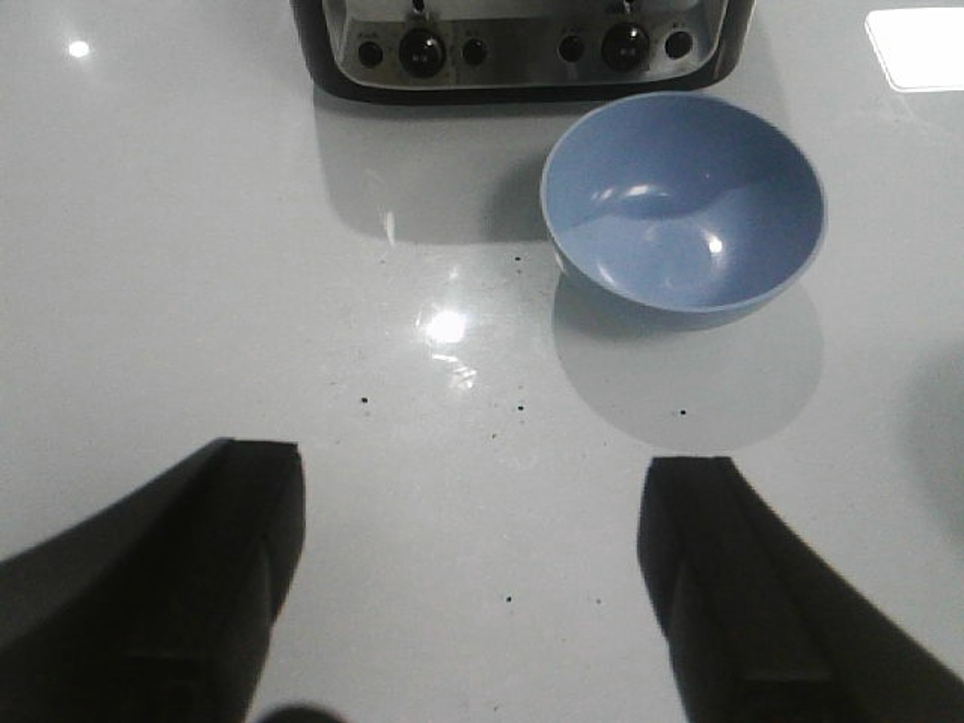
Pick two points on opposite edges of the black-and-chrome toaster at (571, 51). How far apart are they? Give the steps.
Physical size ≈ 25.2 cm
Edges: (305, 51), (738, 51)
Apparent size = 738 − 305 = 433 px
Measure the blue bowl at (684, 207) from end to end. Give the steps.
Physical size ≈ 13.2 cm
Edges: (545, 164), (815, 254)
Apparent size = √((815 − 545)² + (254 − 164)²) = 285 px
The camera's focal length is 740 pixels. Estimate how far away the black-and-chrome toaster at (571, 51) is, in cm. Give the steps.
Distance = focal length × physical size / apparent size = 740 × 25.2 / 433 = 43.1 cm
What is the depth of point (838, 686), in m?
0.070
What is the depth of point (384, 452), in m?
0.356
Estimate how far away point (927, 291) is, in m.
0.389
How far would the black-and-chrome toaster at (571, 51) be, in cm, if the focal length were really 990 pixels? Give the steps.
Distance = focal length × physical size / apparent size = 990 × 25.2 / 433 = 57.6 cm
